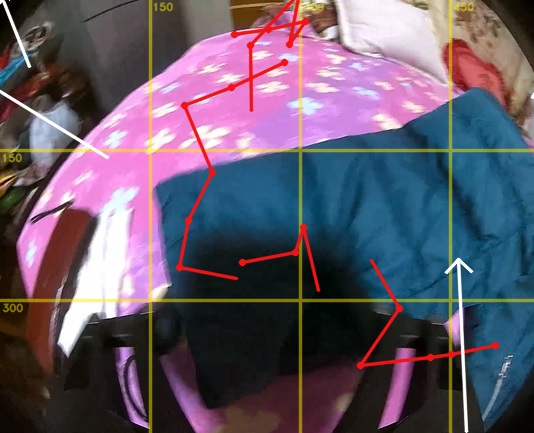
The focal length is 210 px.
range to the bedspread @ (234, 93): 8.7 inches.
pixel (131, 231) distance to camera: 5.2 inches.
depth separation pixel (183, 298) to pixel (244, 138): 3.2 inches.
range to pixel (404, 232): 4.3 inches.
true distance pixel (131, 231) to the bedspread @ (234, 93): 7.8 inches.
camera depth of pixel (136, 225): 5.2 inches.
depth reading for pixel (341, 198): 4.9 inches.
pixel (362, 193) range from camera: 4.9 inches.
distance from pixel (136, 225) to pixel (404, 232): 7.3 inches.
